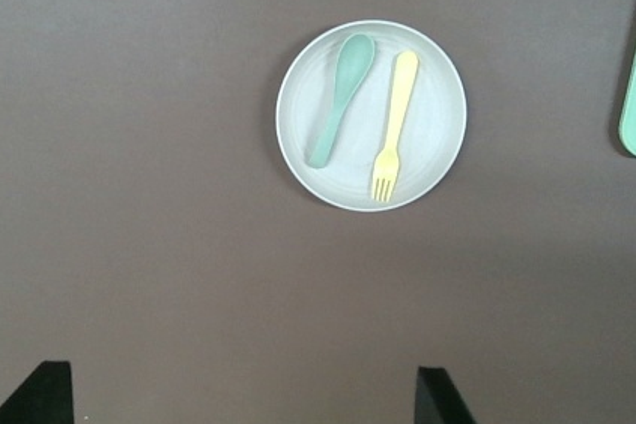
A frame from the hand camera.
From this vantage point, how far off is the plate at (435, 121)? 629 millimeters from the camera.
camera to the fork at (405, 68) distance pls Close to 614 millimeters.
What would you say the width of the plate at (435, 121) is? About 201 millimeters, judging by the image.
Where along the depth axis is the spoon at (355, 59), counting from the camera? Roughly 607 millimeters from the viewpoint.
